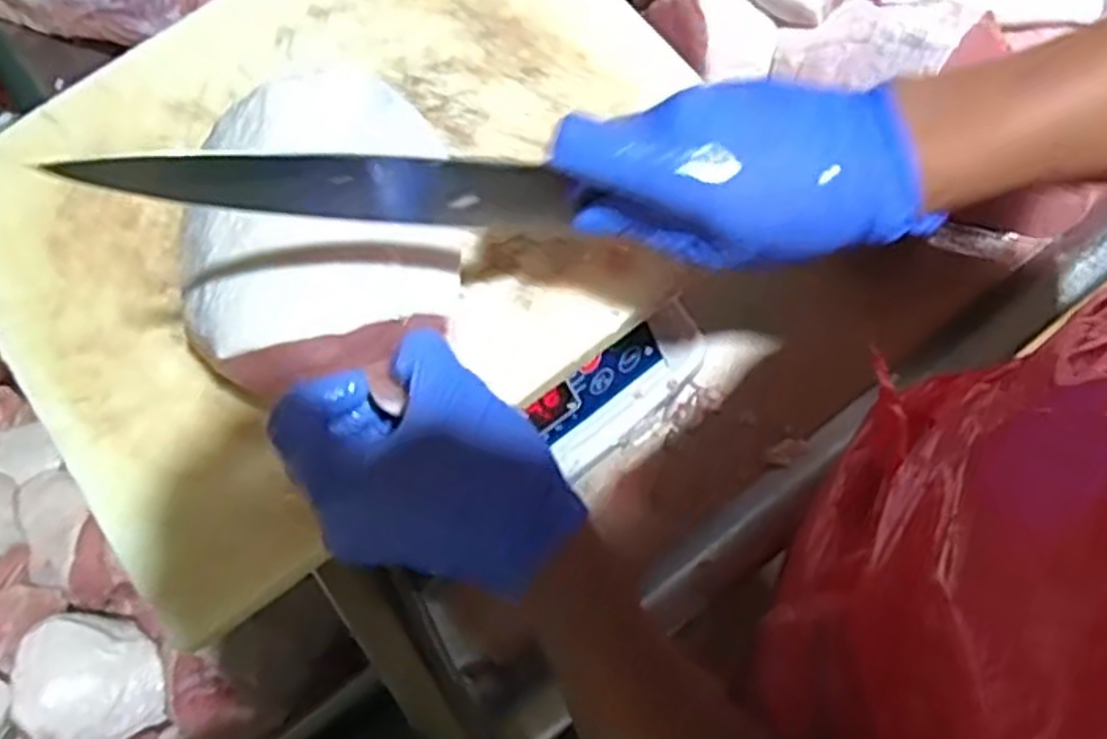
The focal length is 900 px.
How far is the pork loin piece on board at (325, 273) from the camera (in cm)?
42.7
